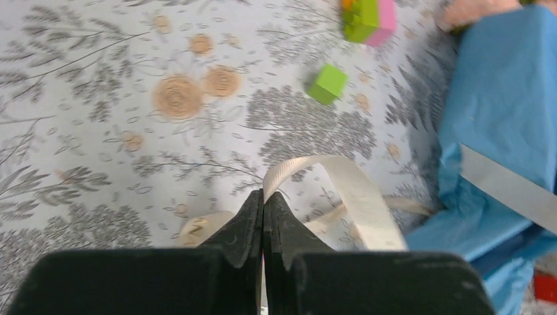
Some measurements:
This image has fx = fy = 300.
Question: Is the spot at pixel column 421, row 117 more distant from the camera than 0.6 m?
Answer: No.

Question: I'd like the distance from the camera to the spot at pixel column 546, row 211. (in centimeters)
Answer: 22.4 cm.

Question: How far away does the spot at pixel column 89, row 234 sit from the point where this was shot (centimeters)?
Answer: About 21.5 cm.

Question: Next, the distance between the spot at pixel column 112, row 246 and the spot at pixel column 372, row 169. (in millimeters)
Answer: ~234 mm

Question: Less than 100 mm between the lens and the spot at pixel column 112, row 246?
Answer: No.

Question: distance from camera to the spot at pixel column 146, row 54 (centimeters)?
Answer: Approximately 25.2 cm.

